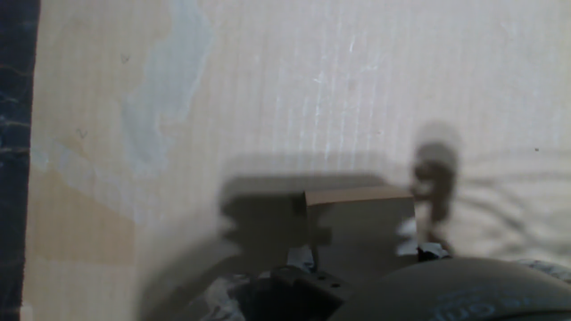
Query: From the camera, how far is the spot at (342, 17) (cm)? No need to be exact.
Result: 23 cm.
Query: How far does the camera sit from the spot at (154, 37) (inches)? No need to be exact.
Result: 9 in.
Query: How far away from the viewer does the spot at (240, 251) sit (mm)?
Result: 242 mm.
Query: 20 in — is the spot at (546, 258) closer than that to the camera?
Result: Yes.
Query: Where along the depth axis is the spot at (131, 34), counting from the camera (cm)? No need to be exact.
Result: 23 cm.
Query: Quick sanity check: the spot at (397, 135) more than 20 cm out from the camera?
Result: Yes.
